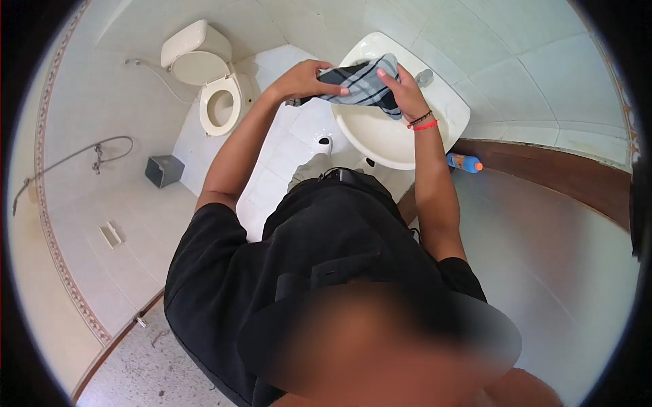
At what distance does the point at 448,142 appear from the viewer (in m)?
0.668

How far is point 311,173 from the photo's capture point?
0.662 meters

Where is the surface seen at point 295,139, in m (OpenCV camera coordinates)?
(-0.244, -0.523, 1.518)

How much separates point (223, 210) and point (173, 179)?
1884 mm

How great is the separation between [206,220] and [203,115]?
1.350 meters

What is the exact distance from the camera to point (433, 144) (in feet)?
1.191

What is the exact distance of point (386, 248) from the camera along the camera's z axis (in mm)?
252

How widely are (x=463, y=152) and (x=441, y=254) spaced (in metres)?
0.693

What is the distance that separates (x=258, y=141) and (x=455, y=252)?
1.420 ft

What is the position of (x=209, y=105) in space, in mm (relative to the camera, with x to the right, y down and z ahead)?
(-854, -742, 1204)

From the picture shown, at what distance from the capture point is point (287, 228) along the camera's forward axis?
295mm

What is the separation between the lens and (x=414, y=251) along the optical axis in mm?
270

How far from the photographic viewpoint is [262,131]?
1.209ft

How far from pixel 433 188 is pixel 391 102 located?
0.198 m

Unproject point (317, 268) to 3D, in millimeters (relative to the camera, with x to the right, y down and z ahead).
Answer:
(-10, 59, 197)

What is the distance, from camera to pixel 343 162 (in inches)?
60.63

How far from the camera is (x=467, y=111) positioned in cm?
61.2
